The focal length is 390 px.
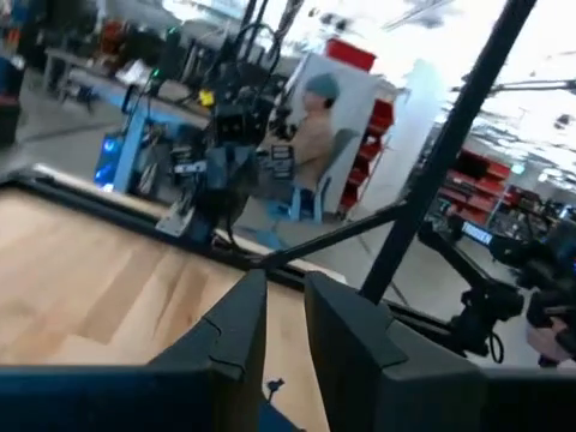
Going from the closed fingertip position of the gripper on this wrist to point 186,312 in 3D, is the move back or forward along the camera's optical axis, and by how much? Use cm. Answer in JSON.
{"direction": "forward", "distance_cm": 44.7}

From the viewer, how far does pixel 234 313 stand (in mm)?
75

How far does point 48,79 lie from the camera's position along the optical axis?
404.8 cm

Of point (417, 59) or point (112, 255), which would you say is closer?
point (112, 255)

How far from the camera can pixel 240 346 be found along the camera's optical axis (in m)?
0.062

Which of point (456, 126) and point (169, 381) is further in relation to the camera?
point (456, 126)

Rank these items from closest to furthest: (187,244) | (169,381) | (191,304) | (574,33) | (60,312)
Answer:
(169,381), (60,312), (191,304), (187,244), (574,33)

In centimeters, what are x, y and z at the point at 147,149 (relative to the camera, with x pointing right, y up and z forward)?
(-91.5, 43.1, 244.4)

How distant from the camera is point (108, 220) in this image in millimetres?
733

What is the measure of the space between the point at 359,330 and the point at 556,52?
548.4 cm

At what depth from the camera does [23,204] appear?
65.3 cm

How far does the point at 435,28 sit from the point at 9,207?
4985mm

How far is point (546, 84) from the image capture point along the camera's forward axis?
14.752ft

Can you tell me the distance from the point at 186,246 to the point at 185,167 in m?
0.256

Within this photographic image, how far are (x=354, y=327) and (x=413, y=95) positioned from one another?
5.040 meters

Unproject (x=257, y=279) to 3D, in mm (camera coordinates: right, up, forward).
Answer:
(-8, -16, 96)

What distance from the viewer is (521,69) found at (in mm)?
4537

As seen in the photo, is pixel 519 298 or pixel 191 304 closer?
pixel 191 304

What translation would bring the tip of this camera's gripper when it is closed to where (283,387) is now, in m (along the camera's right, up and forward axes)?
(-0.006, -0.195, 0.377)

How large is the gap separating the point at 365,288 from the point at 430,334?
0.247 meters

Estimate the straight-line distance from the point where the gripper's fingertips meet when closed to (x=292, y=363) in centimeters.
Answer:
47.1

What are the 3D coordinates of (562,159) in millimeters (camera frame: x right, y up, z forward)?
(3085, 643, 4663)

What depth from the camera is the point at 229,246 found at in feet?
2.687

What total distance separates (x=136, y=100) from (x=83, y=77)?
33.9 centimetres

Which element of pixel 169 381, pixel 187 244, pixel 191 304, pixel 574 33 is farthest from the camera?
pixel 574 33

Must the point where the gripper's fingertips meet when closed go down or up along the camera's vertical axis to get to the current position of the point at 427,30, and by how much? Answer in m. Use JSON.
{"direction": "up", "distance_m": 2.146}

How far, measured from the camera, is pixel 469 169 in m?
4.571
